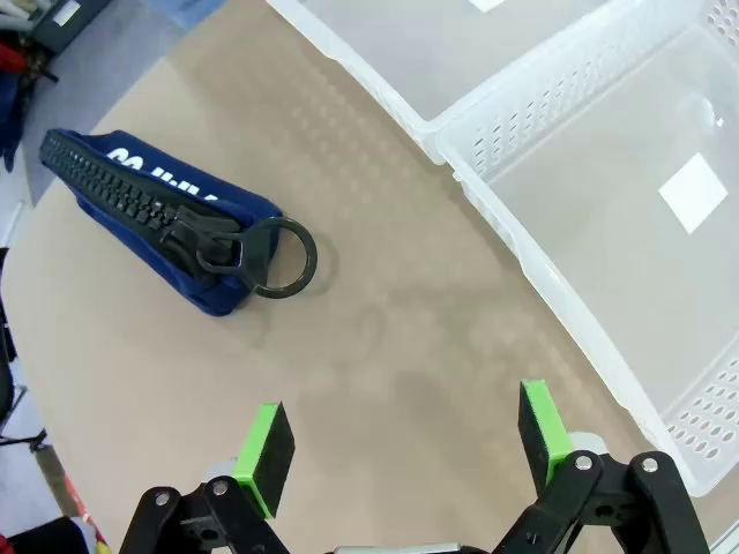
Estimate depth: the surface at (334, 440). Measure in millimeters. It's about 250mm away.
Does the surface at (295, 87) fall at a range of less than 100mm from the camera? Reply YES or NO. NO
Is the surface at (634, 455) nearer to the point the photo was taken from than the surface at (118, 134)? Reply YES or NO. YES
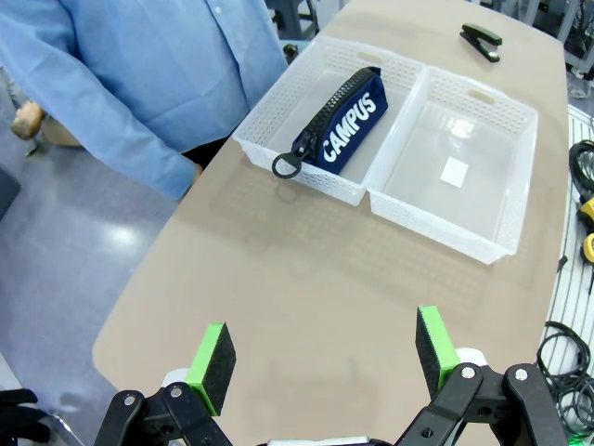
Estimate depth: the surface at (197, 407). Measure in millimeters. It's about 84mm away.
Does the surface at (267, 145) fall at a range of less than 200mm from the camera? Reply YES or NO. NO
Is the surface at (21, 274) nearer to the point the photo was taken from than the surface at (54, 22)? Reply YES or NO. NO
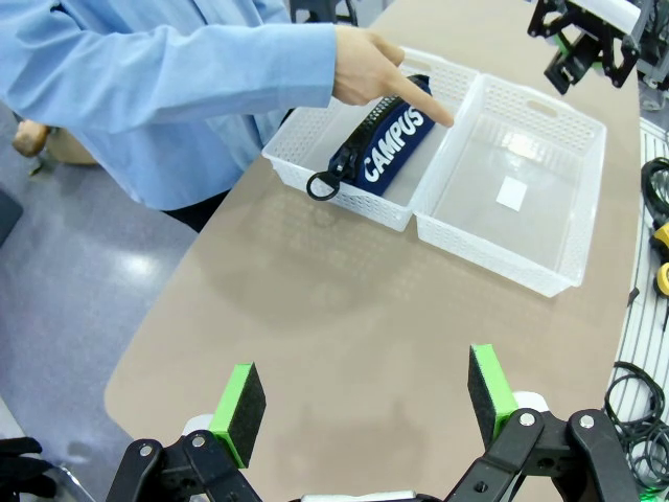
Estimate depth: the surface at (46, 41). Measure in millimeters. It's about 270mm away.
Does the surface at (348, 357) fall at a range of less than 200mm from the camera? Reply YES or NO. NO
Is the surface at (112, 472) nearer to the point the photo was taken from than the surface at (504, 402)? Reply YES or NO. NO
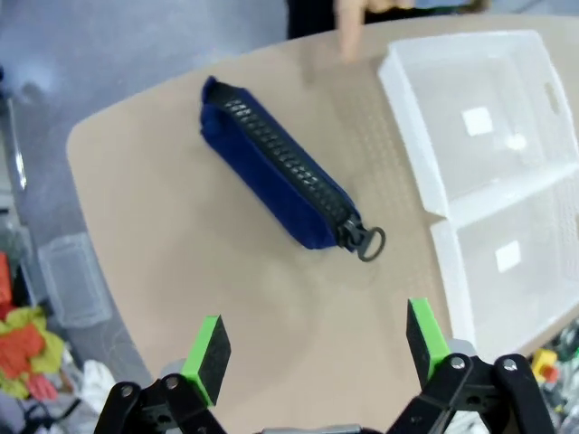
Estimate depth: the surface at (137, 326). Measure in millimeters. It's about 386mm away.
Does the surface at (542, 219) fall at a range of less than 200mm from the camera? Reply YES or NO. NO
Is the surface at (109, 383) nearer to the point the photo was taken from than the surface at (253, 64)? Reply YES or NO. NO
